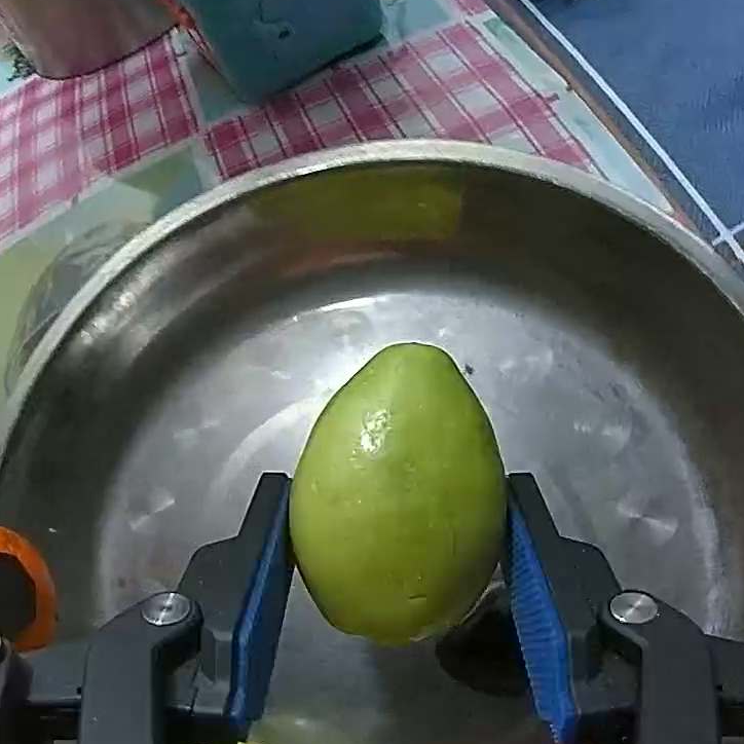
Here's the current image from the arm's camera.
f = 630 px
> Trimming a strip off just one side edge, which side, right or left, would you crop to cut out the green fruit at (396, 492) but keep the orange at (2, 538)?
right
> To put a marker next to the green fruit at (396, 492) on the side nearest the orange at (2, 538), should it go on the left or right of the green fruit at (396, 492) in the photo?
left
